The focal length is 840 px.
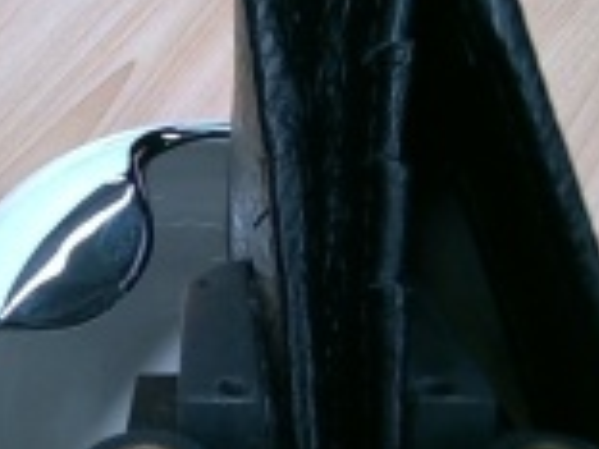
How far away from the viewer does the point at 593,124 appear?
1.096 ft

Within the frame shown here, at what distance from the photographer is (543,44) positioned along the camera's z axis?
0.346 metres

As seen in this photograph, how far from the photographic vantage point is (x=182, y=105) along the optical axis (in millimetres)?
326

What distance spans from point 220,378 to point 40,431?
0.355 ft

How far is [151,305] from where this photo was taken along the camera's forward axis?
179 mm

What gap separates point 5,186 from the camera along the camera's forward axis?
0.308 meters

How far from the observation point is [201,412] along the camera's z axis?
0.076 metres

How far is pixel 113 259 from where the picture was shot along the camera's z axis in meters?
0.177

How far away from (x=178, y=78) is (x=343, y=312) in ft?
0.850

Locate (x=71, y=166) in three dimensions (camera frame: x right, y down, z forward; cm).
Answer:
(-5.3, -1.3, 19.0)

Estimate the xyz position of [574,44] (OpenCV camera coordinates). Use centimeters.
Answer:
(10.7, -7.0, 34.7)

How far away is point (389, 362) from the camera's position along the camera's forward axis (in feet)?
0.261

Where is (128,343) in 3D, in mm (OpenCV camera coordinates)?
(-37, 26, 177)

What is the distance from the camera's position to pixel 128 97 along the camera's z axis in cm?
32.6
